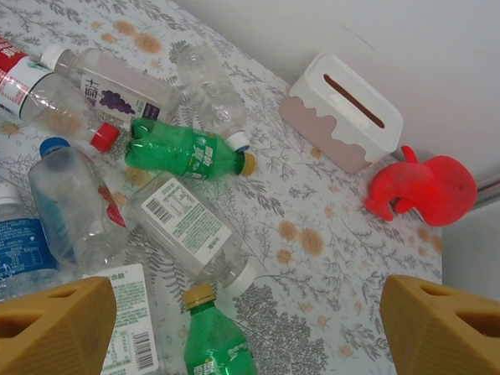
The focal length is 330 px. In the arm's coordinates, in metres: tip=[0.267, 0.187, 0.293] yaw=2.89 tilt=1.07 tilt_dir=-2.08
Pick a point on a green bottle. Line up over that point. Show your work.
Green bottle: at (216, 346)
Where the gripper would land: (128, 349)
Offset right in the image ≈ 0.074 m
Offset up in the image ≈ 0.004 m
Image right, in the arm's axes = (cos(yaw), sin(yaw)) = (cos(2.89), sin(2.89)) = (-0.969, 0.249)
Image up, in the arm's axes = (-sin(yaw), cos(yaw)) = (-0.249, -0.969)
Move = offset right * image right + offset up * image up = 0.074 * (-0.969, 0.249) + 0.004 * (-0.249, -0.969) = (-0.073, 0.015) m
Target = tip + move = (0.267, 0.187) + (-0.073, 0.015) = (0.194, 0.202) m
Length of the move = sqrt((-0.073)^2 + 0.015^2) = 0.075 m
Lined up before the move (within 0.02 m)? 0.075 >= 0.02, so no
